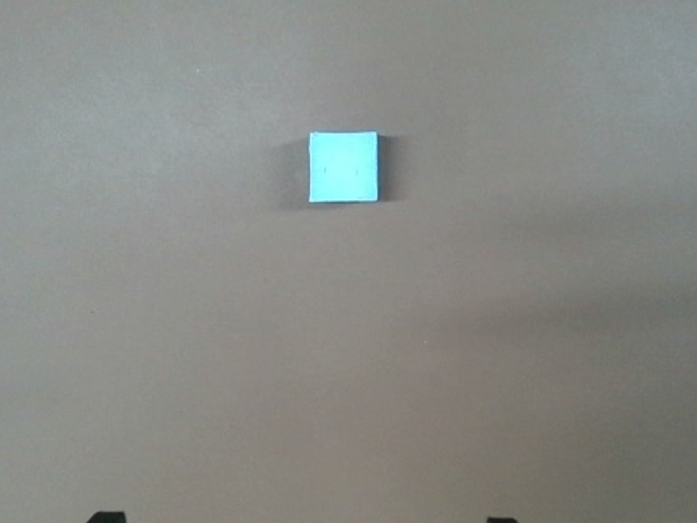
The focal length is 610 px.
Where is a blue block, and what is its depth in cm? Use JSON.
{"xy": [342, 158], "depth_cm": 53.1}
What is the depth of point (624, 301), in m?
0.605
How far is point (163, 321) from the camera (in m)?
0.637
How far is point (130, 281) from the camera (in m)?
0.627
